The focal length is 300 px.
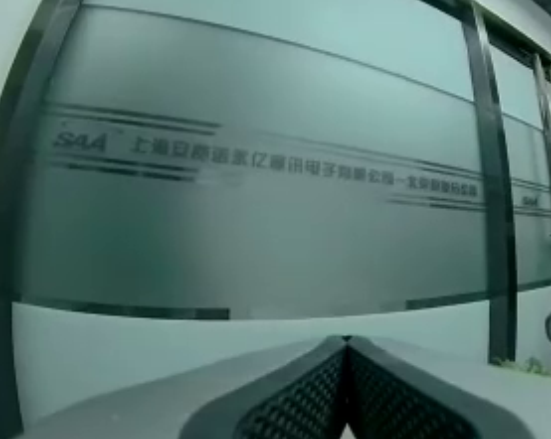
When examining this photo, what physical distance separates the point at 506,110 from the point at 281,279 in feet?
5.484

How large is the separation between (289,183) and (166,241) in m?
0.447

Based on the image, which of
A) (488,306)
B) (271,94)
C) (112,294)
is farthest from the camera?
(488,306)

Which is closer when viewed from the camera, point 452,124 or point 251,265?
point 251,265

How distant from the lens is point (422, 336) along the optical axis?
112.6 centimetres

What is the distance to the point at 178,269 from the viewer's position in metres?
0.939

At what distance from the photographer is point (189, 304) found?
0.936 m

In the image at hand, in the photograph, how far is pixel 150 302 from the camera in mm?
909

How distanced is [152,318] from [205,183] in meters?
0.450

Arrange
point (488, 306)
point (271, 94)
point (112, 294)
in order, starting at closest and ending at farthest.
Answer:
point (112, 294), point (271, 94), point (488, 306)

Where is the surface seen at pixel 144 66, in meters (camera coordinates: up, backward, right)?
(0.517, -0.962, -0.476)

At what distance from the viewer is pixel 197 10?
40.15 inches

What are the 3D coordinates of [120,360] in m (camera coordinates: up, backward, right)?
(-0.429, -0.870, -0.481)

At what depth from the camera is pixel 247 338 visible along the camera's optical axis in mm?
965

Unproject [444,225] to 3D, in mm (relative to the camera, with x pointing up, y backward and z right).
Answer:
(-39, -1212, 754)

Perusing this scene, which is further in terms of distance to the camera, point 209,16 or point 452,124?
point 452,124

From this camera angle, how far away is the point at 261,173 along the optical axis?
40.68 inches

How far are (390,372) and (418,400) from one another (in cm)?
1.3

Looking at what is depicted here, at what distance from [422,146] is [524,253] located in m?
0.926

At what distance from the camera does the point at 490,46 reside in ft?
4.723

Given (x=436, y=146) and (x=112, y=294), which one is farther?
(x=436, y=146)

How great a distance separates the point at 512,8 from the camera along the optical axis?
5.051 ft

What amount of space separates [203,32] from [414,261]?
4.061 feet
